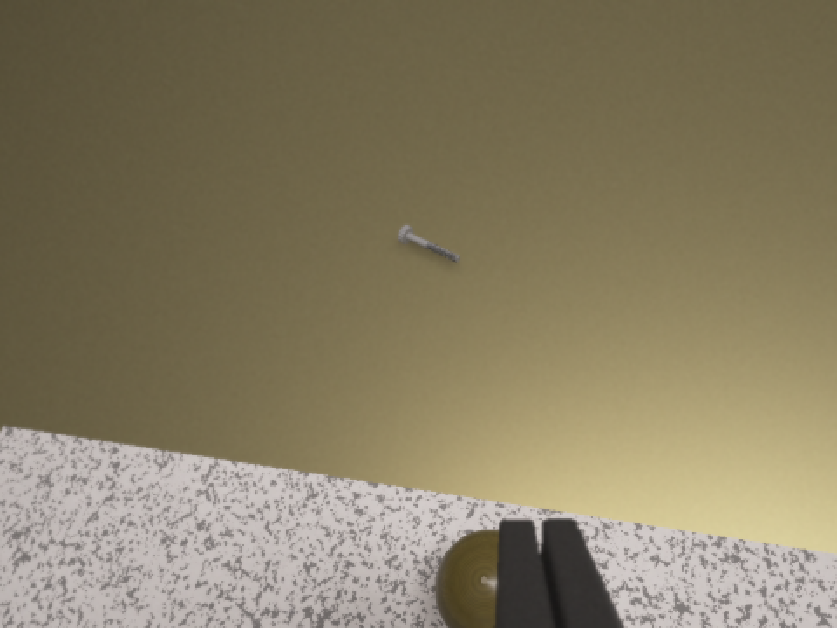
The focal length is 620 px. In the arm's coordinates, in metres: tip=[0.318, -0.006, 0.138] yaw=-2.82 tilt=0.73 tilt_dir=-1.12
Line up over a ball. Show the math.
Ball: pixel (469, 581)
Going straight down, the gripper lands at: (545, 622)
Gap right in the image ~ -0.018 m
Gap up in the image ~ 0.008 m
Image right, in the arm's axes = (cos(yaw), sin(yaw)) = (cos(-2.82), sin(-2.82)) = (-0.949, -0.316)
Image up, in the arm's axes = (-sin(yaw), cos(yaw)) = (0.316, -0.949)
Move = gap right * image right + gap up * image up = -0.018 * (-0.949, -0.316) + 0.008 * (0.316, -0.949) = (0.020, -0.002) m
Goal = tip + move = (0.318, -0.006) + (0.020, -0.002) = (0.338, -0.008) m
Length of the move = sqrt(0.020**2 + (-0.002)**2) = 0.02010 m
Lined up already (within 0.02 m)? 0.02010 >= 0.02, so no
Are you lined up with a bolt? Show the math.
Bolt: pixel (410, 236)
Going straight down, the gripper lands at: (545, 622)
Gap right in the image ~ -0.042 m
Gap up in the image ~ 0.133 m
Image right, in the arm's axes = (cos(yaw), sin(yaw)) = (cos(-2.82), sin(-2.82)) = (-0.949, -0.316)
Image up, in the arm's axes = (-sin(yaw), cos(yaw)) = (0.316, -0.949)
Move = gap right * image right + gap up * image up = -0.042 * (-0.949, -0.316) + 0.133 * (0.316, -0.949) = (0.082, -0.113) m
Goal = tip + move = (0.318, -0.006) + (0.082, -0.113) = (0.400, -0.119) m
Length of the move = sqrt(0.082**2 + (-0.113)**2) = 0.140 m
Lined up (within 0.02 m)? 0.140 >= 0.02, so no
